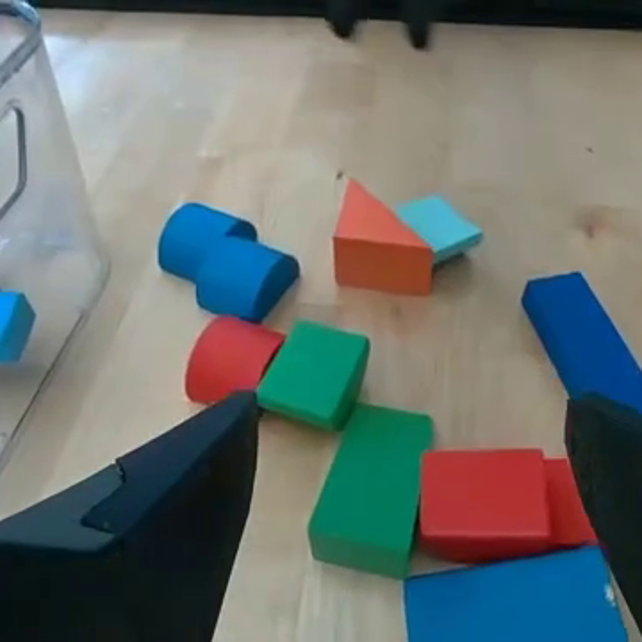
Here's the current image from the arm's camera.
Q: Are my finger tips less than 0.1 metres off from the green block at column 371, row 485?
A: yes
